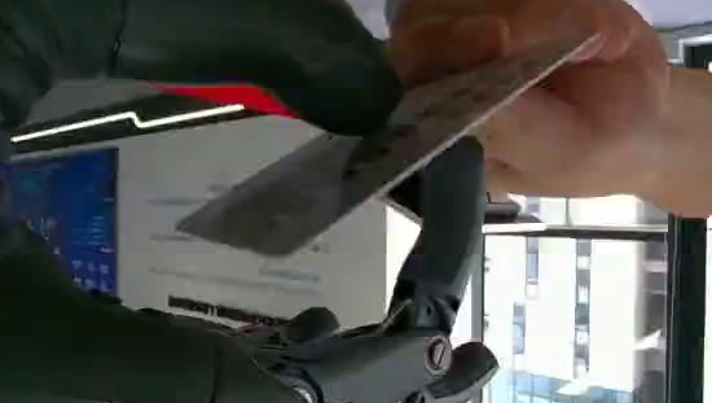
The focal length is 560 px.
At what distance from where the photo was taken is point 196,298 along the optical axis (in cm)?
439.6

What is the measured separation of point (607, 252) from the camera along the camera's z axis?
3459 mm

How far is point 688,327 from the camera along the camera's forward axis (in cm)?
281.5

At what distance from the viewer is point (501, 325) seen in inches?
154.20

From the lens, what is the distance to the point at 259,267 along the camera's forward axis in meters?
3.919

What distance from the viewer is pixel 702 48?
2973 mm

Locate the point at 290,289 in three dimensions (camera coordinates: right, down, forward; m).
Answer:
(-0.420, 0.580, 3.702)

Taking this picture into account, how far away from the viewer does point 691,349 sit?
2.823 m

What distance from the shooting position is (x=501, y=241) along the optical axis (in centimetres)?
391.5

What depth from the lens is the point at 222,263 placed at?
13.776 feet

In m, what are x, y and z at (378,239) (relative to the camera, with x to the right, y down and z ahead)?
(0.137, 0.217, 3.218)

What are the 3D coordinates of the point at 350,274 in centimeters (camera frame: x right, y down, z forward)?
(-2.7, 43.6, 336.3)
